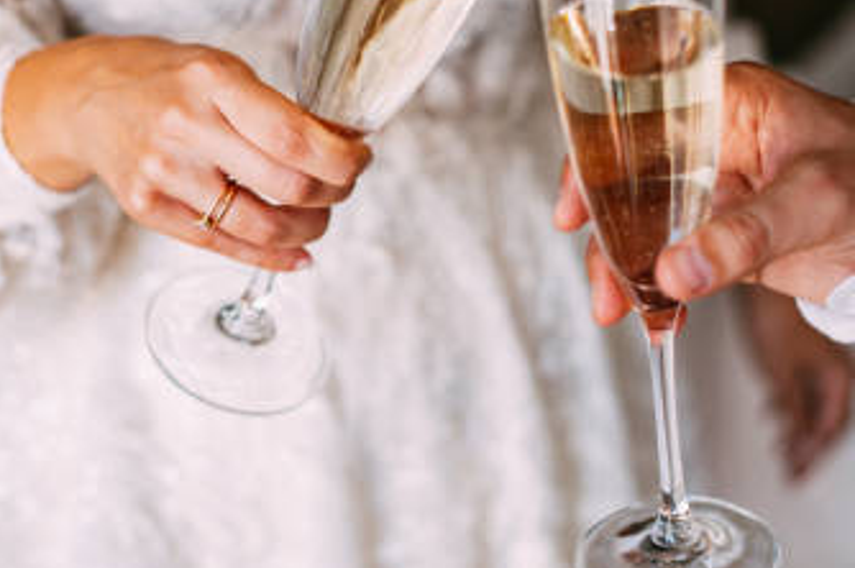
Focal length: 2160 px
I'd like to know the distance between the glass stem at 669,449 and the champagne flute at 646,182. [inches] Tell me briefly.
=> Straight-line distance, the glass stem at 669,449 to the champagne flute at 646,182: 3.6 in.
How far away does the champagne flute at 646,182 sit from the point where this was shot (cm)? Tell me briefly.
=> Along the camera's viewing axis, the champagne flute at 646,182 is 62.2 cm out.
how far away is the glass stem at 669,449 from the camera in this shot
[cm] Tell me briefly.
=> The distance from the camera to the glass stem at 669,449 is 65.9 cm.
